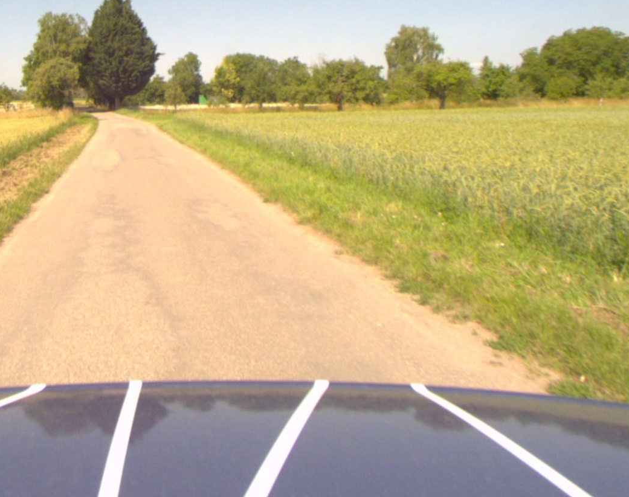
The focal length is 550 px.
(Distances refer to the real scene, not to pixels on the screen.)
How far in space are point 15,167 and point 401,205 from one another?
9.28 m

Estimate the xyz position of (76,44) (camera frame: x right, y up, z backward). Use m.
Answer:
(-31.25, 26.37, -66.28)

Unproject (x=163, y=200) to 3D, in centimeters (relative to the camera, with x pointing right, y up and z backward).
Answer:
(-265, 75, -973)

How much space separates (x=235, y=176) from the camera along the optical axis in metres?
12.4

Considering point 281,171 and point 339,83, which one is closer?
point 281,171

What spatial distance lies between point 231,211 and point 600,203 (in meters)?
4.65

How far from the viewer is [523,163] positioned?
1134 cm

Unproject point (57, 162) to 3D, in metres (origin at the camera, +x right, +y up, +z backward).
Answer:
(-6.68, 2.00, -13.44)

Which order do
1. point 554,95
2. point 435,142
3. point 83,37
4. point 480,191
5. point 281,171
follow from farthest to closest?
point 554,95
point 83,37
point 435,142
point 281,171
point 480,191

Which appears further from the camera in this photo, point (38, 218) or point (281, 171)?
point (281, 171)

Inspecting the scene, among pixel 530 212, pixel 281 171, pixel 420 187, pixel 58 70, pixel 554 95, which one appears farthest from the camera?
pixel 554 95

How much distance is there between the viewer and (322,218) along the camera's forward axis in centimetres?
804

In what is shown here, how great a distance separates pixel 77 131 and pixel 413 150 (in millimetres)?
19309

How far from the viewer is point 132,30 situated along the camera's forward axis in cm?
7074

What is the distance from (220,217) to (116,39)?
236 feet

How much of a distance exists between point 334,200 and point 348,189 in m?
1.13

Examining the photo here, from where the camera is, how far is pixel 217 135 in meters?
21.8

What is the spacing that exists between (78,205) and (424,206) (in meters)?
5.18

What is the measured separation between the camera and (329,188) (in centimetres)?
1111

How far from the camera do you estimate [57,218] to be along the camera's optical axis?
7698mm

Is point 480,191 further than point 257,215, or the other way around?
point 257,215

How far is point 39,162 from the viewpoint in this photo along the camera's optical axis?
13675mm

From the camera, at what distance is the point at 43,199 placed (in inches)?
349
